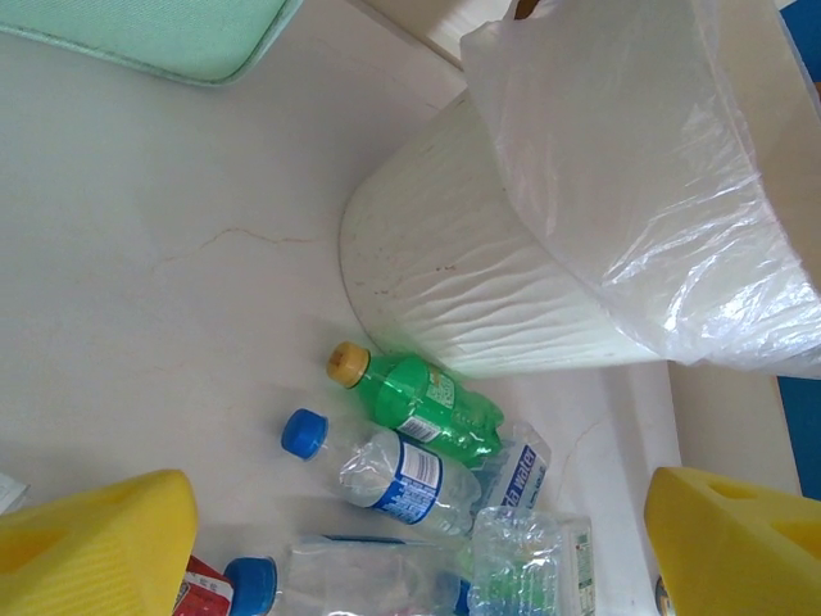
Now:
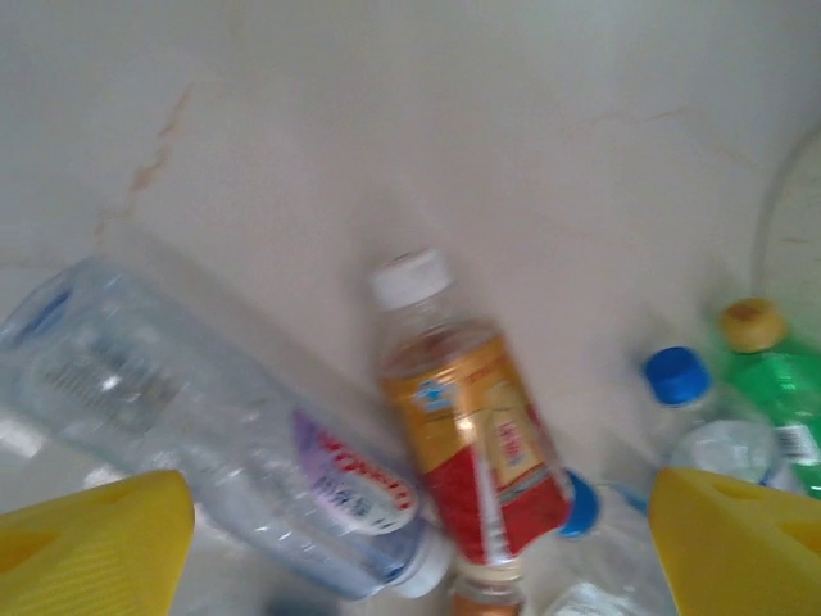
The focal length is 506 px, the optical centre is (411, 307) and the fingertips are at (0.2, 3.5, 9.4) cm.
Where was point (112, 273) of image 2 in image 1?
out of view
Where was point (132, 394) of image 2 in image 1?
out of view
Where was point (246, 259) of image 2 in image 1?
out of view
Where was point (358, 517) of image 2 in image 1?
out of view
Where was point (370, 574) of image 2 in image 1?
out of view
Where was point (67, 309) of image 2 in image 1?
out of view
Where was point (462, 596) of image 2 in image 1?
out of view
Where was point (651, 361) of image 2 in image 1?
[285, 428]
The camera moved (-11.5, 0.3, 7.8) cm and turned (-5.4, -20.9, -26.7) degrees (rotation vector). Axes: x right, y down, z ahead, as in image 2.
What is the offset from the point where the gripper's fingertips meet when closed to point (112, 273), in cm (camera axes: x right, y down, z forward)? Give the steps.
Match in image 1: out of view, so can't triangulate
Depth by eye ≈ 16.6 cm
Right of the camera = (x - centre x) * depth / focal length = (112 - 411) * 16.6 / 506 = -9.8 cm
Down from the camera = (y - centre y) * depth / focal length = (273 - 307) * 16.6 / 506 = -1.1 cm
Offset = (right, down, depth) - fingertips = (-9.8, -1.1, 16.6) - (0.2, 3.5, 9.4) = (-10.0, -4.6, 7.2) cm
Would the fingertips close on that exact spot? no
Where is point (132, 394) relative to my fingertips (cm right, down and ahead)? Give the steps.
Match in image 1: out of view, so can't triangulate
Depth by eye ≈ 15.8 cm
Right of the camera = (x - centre x) * depth / focal length = (132 - 411) * 15.8 / 506 = -8.7 cm
Down from the camera = (y - centre y) * depth / focal length = (394 - 307) * 15.8 / 506 = 2.7 cm
Offset = (right, down, depth) - fingertips = (-8.7, 2.7, 15.8) - (0.2, 3.5, 9.4) = (-8.9, -0.8, 6.4) cm
Would the fingertips close on that exact spot? no
